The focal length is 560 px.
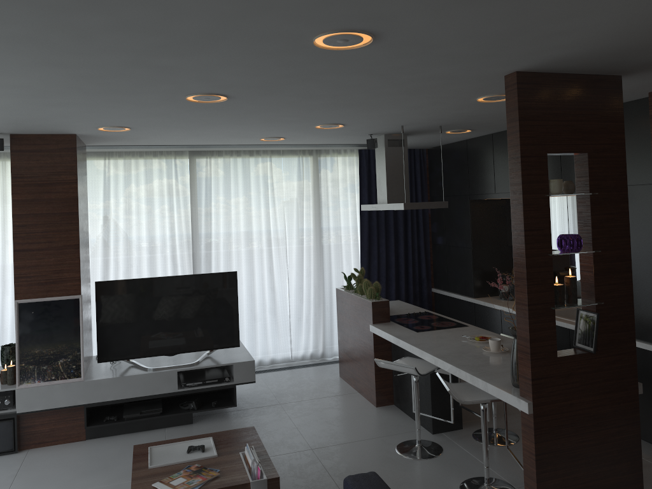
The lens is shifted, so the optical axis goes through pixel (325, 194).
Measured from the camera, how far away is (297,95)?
11.4ft

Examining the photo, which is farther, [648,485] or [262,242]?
[262,242]

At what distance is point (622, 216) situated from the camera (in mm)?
3250

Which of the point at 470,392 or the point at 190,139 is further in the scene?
the point at 190,139

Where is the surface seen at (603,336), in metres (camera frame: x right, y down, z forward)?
(1.57, 0.80, 3.18)

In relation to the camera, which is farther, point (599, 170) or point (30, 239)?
point (30, 239)

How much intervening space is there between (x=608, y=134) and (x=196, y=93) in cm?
240

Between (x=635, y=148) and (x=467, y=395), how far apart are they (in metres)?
2.23

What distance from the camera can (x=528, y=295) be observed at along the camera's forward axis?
304cm

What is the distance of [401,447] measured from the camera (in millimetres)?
4248

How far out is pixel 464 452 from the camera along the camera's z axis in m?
4.16

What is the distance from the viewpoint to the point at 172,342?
5042 mm

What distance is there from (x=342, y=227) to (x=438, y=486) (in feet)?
12.1

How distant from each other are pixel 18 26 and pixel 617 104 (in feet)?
10.1

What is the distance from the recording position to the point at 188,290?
16.7 ft

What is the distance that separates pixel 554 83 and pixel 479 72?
17.2 inches

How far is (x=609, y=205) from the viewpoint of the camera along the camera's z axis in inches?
127

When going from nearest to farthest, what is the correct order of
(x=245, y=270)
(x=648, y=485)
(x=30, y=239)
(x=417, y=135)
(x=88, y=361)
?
(x=648, y=485) → (x=30, y=239) → (x=88, y=361) → (x=417, y=135) → (x=245, y=270)

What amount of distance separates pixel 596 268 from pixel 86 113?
11.0ft

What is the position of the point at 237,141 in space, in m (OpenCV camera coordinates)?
(-0.89, -0.53, 5.70)

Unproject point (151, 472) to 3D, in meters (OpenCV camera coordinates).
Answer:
(-1.02, 1.63, 3.30)

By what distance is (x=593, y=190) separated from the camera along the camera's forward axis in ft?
10.5

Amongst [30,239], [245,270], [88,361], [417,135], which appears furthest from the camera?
[245,270]
